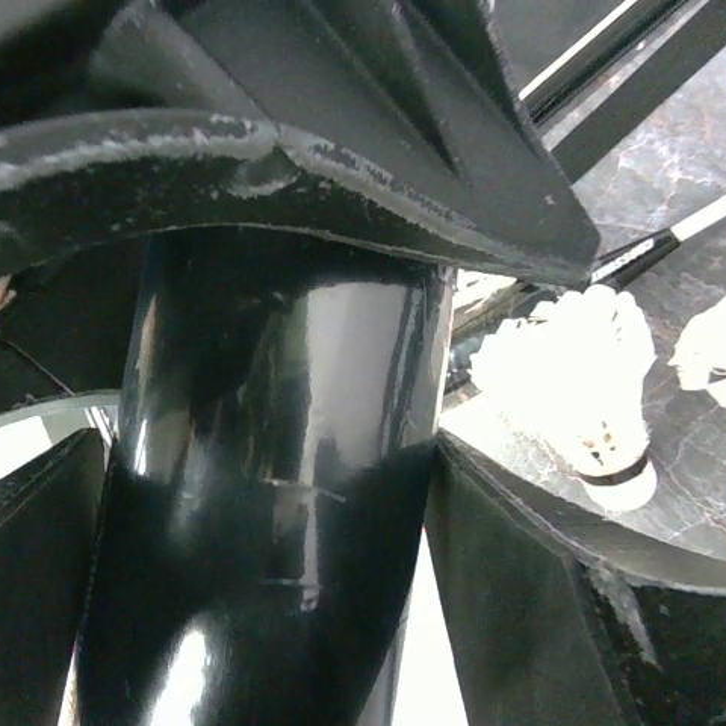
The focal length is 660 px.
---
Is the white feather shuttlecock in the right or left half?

right

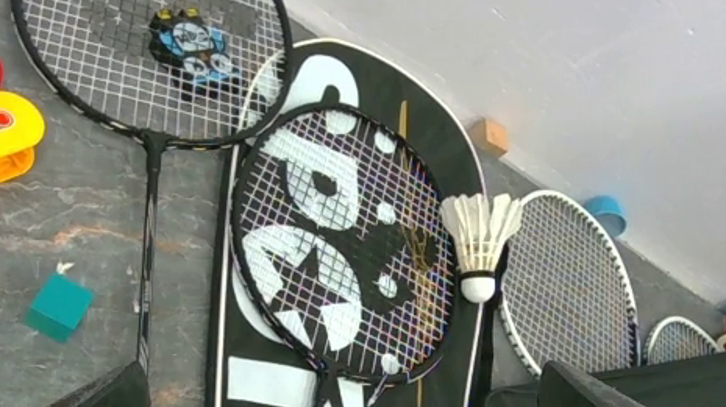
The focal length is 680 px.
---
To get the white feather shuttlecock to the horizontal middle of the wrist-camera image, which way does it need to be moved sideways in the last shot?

left

